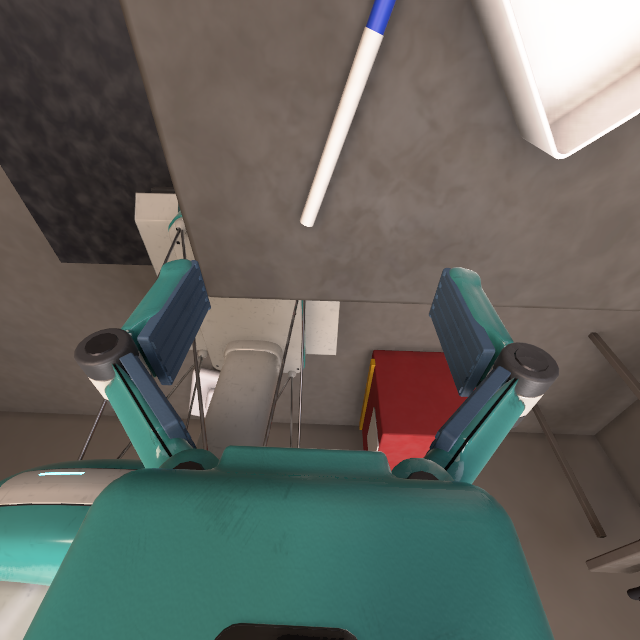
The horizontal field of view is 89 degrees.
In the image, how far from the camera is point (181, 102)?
0.29 meters

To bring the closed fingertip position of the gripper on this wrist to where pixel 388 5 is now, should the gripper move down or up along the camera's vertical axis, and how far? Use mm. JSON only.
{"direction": "up", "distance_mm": 217}

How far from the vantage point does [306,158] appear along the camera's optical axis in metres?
0.32

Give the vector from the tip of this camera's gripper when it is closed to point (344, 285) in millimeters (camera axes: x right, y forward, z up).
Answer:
(33, 292, 32)

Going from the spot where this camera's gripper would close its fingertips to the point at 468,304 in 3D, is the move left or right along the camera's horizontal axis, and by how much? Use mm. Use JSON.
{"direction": "right", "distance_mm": 50}

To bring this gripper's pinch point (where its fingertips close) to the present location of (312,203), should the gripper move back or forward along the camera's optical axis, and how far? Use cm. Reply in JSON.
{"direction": "forward", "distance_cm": 20.2}

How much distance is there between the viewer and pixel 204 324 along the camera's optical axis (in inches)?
35.54

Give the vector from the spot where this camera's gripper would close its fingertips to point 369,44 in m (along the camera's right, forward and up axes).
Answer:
(0.039, 0.115, 0.201)

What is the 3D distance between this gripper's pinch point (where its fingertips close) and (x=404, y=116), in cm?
24.8

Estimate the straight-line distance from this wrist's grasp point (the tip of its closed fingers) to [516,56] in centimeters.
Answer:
23.0

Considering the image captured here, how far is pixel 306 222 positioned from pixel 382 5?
0.592 ft

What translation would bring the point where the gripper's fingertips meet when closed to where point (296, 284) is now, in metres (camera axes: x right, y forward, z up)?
(-0.031, 0.294, 0.033)

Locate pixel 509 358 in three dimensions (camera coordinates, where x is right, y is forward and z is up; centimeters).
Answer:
(5.3, 9.0, -1.1)

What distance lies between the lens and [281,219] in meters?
0.37

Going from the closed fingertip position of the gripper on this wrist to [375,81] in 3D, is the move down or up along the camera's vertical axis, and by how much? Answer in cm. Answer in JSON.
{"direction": "up", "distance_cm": 19.3}

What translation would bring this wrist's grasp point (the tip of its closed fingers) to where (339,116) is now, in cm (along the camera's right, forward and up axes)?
(1.7, 14.9, 16.6)

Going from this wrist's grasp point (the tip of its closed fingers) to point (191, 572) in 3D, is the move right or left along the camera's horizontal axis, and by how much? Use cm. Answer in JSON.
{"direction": "left", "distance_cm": 1.7}

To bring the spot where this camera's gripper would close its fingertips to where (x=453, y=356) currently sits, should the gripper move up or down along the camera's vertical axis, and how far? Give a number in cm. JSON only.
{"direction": "down", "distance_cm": 2.7}
